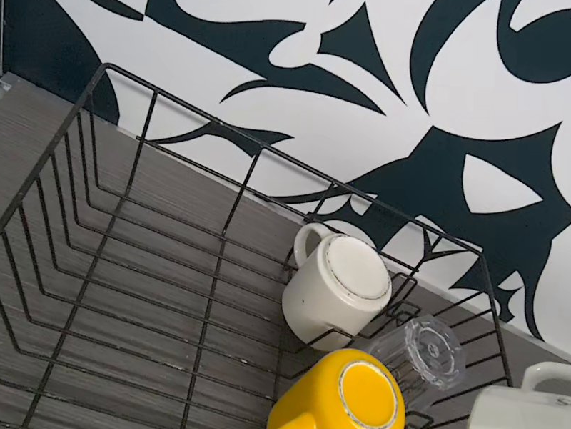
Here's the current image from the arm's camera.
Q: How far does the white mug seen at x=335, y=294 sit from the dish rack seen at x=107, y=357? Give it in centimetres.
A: 20.2 cm
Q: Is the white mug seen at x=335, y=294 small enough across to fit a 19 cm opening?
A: Yes
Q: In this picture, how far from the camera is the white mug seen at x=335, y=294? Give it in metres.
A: 0.426 m
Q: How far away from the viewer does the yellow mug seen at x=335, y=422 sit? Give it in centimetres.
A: 32.7 cm
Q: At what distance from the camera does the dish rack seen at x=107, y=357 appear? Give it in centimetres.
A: 40.2 cm
